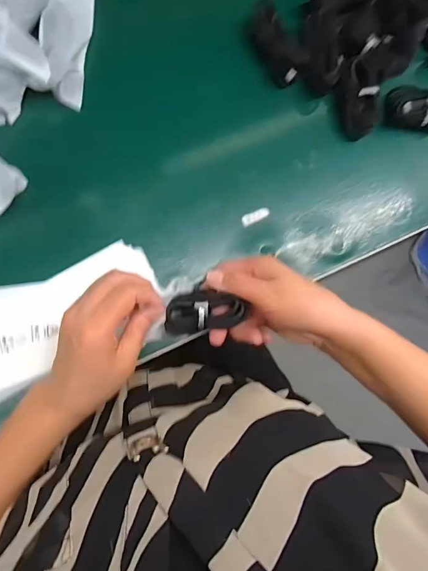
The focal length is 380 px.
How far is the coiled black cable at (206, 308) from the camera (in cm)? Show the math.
Edges: (164, 321), (250, 306)
Real span ≈ 7.7 cm
Apparent span = √((250 − 164)² + (321 − 306)²) = 87 px
Depth = focal length × real span / apparent span = 380 × 7.7 / 87 = 33.6 cm
